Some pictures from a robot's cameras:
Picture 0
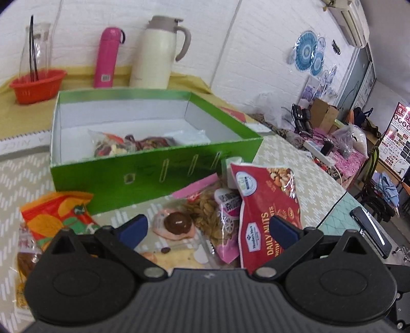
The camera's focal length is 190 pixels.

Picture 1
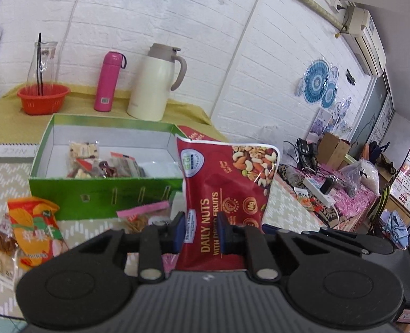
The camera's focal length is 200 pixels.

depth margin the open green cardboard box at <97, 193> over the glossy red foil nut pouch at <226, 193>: 5 cm.
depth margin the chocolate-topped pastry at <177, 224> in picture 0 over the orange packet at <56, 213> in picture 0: 7 cm.
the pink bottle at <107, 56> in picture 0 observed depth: 42 cm.
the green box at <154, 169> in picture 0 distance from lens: 18 cm.
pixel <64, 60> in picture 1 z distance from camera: 47 cm.
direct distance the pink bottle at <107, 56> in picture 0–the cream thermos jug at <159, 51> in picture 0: 16 cm.
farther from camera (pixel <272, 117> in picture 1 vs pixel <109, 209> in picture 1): Pixel <272, 117> in picture 1.
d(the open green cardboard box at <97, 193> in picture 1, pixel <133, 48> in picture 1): 58 cm.
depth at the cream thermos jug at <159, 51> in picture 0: 47 cm.
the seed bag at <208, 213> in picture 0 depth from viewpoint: 19 cm.
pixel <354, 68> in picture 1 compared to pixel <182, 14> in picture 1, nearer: Pixel <182, 14> in picture 1.
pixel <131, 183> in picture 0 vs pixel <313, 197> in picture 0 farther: Pixel <313, 197> in picture 0.
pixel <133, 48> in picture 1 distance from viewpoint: 57 cm.
